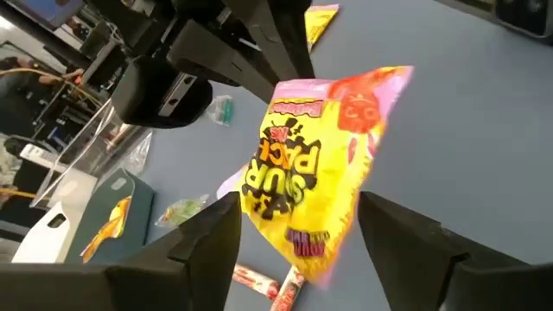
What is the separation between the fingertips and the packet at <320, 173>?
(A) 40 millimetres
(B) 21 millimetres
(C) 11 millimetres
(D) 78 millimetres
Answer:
(B) 21 millimetres
